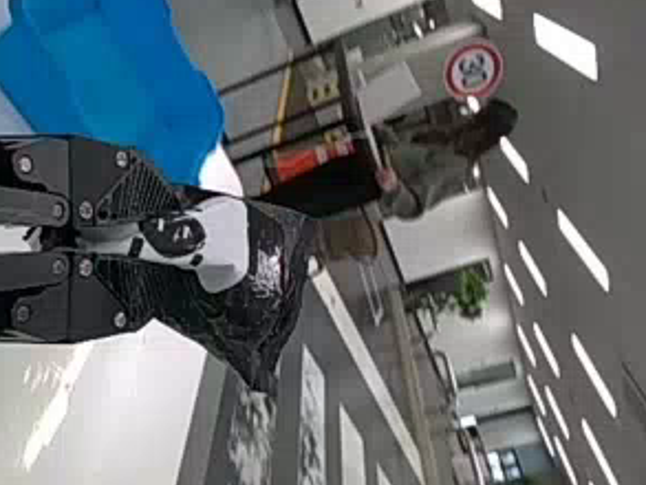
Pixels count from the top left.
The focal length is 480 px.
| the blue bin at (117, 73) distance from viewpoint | 0.62 m |
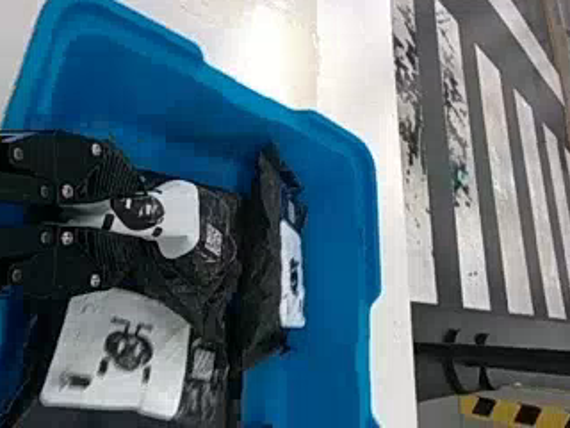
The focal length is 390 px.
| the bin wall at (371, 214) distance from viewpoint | 0.30 m |
